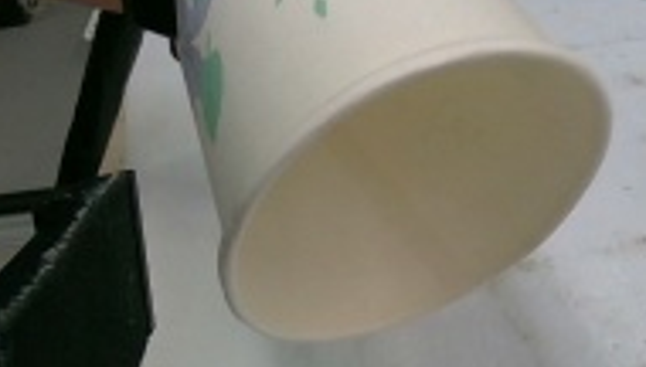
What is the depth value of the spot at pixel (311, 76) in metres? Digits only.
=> 0.094
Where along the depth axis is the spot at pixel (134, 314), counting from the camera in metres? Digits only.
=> 0.102
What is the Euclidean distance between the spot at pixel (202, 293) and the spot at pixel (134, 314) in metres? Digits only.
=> 0.189
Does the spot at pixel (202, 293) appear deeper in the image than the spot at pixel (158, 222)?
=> no
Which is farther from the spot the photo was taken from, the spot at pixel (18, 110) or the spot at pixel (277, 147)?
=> spot at pixel (18, 110)
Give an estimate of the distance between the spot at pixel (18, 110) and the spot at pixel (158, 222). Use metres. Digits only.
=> 1.579
